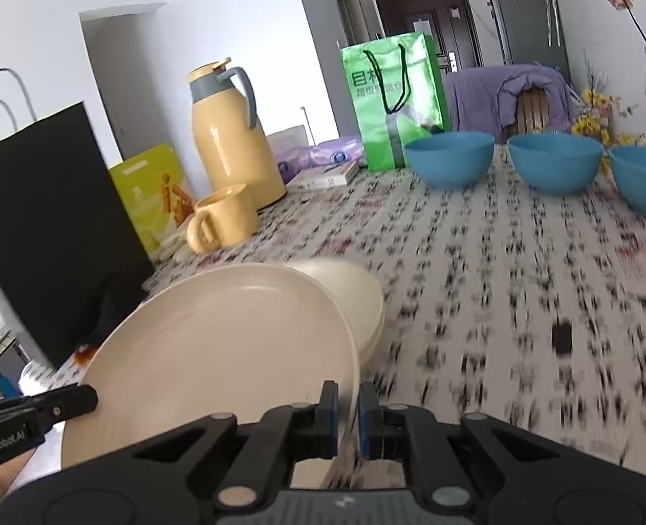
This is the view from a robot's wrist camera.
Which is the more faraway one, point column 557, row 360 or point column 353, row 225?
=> point column 353, row 225
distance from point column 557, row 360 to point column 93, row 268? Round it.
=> 24 in
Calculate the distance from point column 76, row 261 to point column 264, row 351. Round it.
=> 17 in
